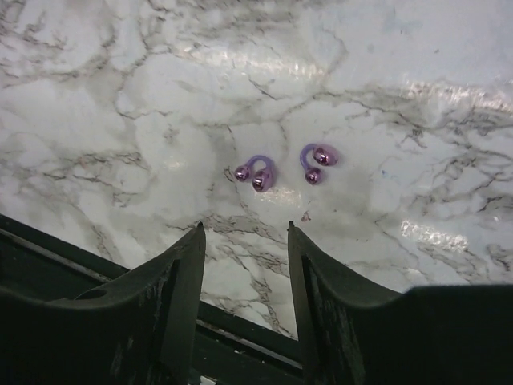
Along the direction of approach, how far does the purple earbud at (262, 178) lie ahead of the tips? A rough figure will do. Approximately 8cm.
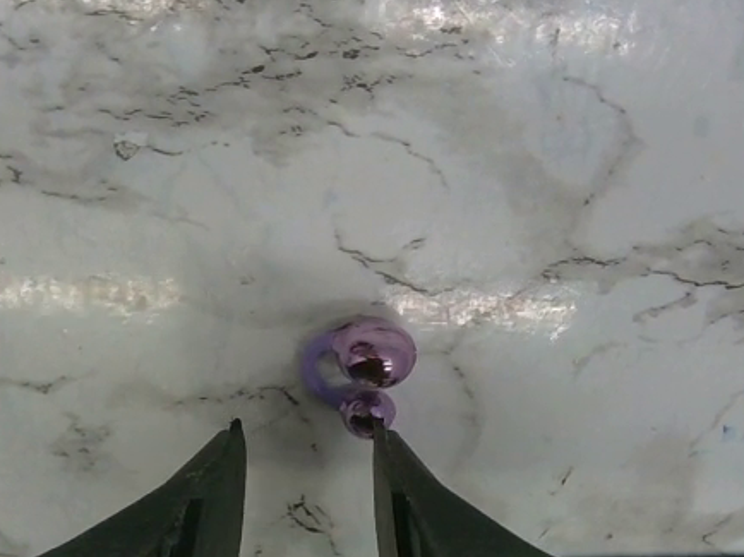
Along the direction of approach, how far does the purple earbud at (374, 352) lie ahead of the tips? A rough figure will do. Approximately 2cm.
